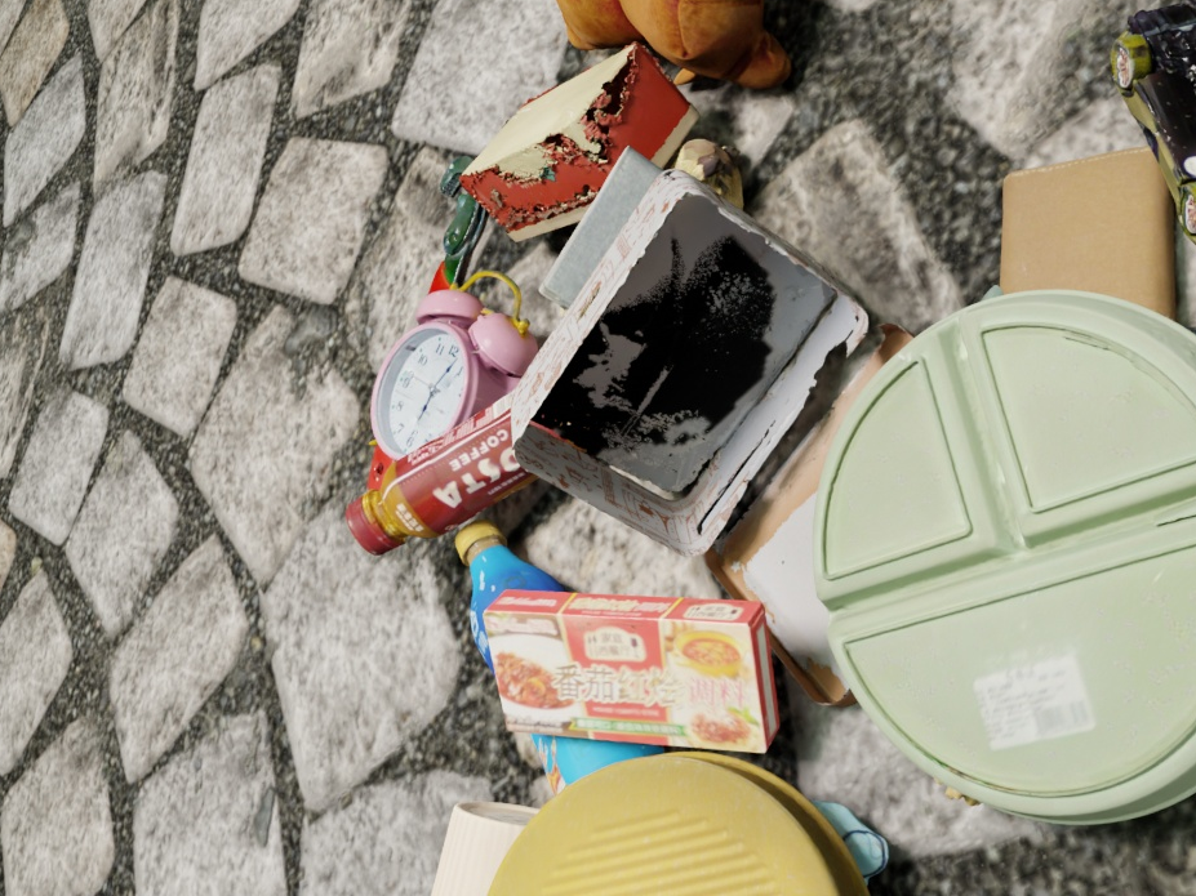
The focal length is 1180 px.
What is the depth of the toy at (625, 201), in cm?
76.1
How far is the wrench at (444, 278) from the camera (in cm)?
90.9
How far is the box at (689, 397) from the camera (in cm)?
64.4
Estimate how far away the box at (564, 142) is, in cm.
76.7
